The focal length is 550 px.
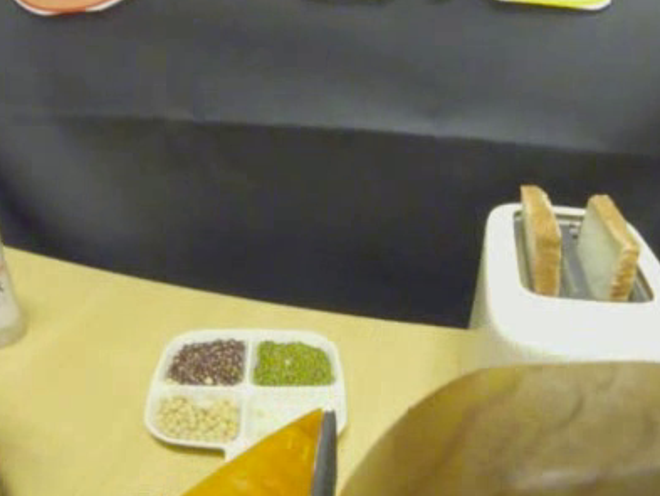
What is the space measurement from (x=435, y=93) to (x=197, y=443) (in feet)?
1.473

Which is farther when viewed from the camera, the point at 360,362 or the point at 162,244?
the point at 162,244

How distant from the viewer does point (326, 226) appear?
628 mm

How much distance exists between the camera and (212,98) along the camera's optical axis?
23.51 inches

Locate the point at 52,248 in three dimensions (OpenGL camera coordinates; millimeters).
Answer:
(-397, -7, -704)

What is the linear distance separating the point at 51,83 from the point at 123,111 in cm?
12.2

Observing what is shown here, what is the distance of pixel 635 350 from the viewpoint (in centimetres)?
23.8

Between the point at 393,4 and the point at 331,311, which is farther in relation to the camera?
the point at 331,311

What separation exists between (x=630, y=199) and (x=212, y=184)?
1.608 ft

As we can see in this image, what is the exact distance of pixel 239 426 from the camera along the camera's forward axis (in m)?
0.375

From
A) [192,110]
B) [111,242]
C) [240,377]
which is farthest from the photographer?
[111,242]

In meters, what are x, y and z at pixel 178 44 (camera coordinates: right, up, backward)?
(-0.183, 0.268, -0.580)

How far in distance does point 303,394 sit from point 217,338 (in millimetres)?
113

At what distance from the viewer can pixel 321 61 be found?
1.847ft

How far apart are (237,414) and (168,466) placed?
71 millimetres

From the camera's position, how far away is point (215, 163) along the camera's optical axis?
0.625m

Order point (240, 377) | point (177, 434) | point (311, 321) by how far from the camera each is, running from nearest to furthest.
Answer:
point (177, 434), point (240, 377), point (311, 321)

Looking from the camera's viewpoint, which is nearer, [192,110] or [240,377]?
[240,377]

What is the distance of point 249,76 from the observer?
22.90 inches

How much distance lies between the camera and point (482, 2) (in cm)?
50.7

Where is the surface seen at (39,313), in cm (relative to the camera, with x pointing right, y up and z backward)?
(-31.0, -8.5, -51.6)

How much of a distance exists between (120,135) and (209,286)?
9.74 inches

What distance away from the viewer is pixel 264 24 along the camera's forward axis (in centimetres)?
55.8
